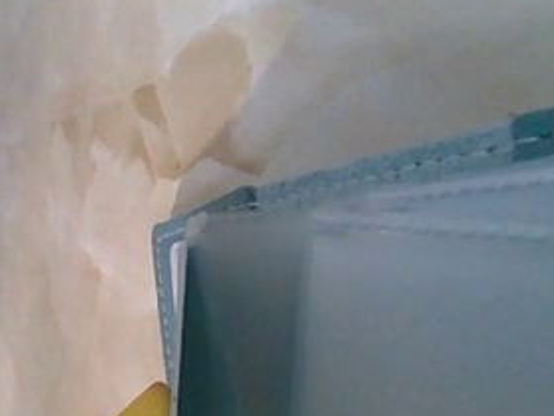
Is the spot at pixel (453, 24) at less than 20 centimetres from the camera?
Yes.
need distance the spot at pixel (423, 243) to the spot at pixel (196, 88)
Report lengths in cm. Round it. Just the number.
7
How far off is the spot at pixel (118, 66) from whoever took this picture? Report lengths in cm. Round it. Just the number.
18
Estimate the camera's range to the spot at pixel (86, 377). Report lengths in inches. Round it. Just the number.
8
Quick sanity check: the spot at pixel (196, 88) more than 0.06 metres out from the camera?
Yes.
